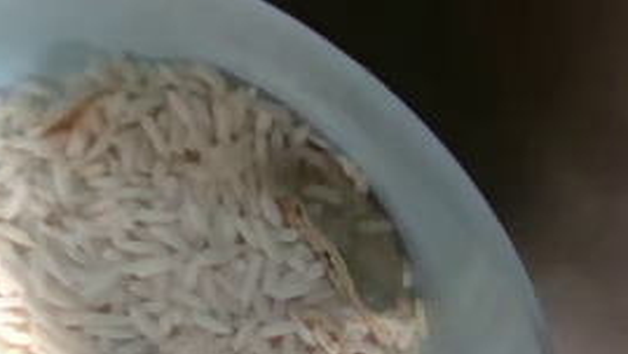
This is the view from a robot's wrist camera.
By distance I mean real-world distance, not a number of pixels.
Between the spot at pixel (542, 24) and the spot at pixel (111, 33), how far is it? About 0.061 meters
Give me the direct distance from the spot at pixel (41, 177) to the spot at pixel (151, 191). About 0.014 meters
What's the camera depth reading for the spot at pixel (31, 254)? About 0.107 meters
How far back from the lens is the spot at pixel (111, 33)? About 0.100 meters
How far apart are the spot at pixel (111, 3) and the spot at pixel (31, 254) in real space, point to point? About 0.036 meters
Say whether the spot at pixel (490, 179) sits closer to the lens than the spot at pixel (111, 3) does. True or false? False
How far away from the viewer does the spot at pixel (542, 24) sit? About 0.113 meters
